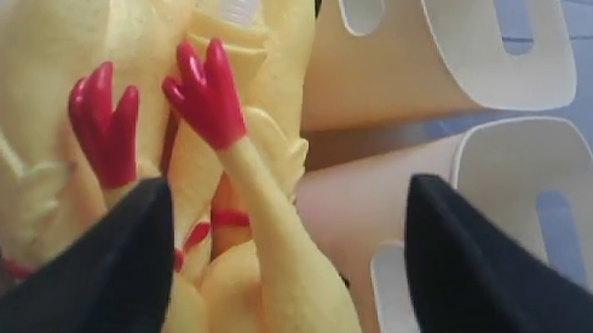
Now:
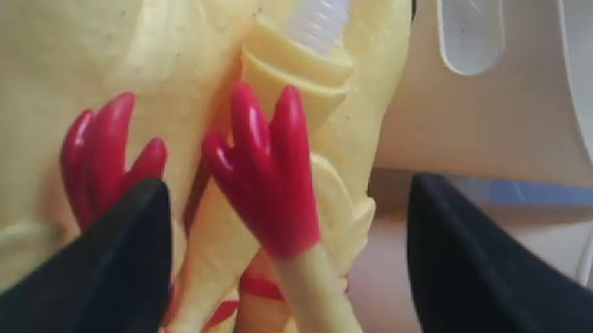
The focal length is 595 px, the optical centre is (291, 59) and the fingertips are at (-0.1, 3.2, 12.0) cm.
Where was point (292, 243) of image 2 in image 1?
[227, 137]
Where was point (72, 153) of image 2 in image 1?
[75, 106]
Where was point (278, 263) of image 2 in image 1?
[222, 152]
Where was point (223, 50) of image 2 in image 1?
[172, 36]
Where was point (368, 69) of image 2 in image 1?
[286, 39]
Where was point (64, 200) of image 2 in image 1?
[74, 141]
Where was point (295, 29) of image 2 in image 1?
[222, 11]
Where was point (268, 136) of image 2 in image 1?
[203, 71]
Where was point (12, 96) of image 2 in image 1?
[29, 75]
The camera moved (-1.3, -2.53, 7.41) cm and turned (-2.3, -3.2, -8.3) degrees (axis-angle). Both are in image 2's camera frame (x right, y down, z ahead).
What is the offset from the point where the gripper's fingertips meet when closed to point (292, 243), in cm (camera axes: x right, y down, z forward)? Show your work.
In image 1: (227, 137)
Lens distortion: small
Without the rotation = (227, 137) rotated by (2.3, 3.2, 8.3) degrees = (252, 105)
Disparity in y = 105 - 243 = -138 px
Pixels from centre = 105 - 59 = 46 px
Depth = (focal length * move down - pixels from centre * move ahead) / disparity = (595 * (-2.53) - 46 * 7.41) / (-138) = (-1505.35 - 340.86) / (-138) = -1846.21 / (-138) = 13.4 cm
Right of the camera = (x - centre x) * depth / focal length = (292 - 291) * 13.4 / 595 = 0.0 cm
Down from the camera = (y - centre y) * depth / focal length = (243 - 59) * 13.4 / 595 = 4.1 cm
From the fingertips = (right, down, depth) - fingertips = (0.0, 4.1, 13.4) - (-0.1, 3.2, 12.0) = (0.1, 0.9, 1.4) cm
Between the fingers? maybe
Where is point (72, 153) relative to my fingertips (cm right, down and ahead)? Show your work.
In image 1: (75, 106)
Lens distortion: small
Without the rotation = (75, 106) rotated by (2.3, 3.2, 8.3) degrees = (109, 53)
Disparity in y = 53 - 153 = -100 px
Pixels from centre = 53 - 59 = -6 px
Depth = (focal length * move down - pixels from centre * move ahead) / disparity = (595 * (-2.53) - (-6) * 7.41) / (-100) = (-1505.35 - (-44.46)) / (-100) = -1460.89 / (-100) = 14.6 cm
Right of the camera = (x - centre x) * depth / focal length = (72 - 291) * 14.6 / 595 = -5.4 cm
Down from the camera = (y - centre y) * depth / focal length = (153 - 59) * 14.6 / 595 = 2.3 cm
From the fingertips = (right, down, depth) - fingertips = (-5.4, 2.3, 14.6) - (-0.1, 3.2, 12.0) = (-5.3, -0.9, 2.6) cm
Between the fingers? no
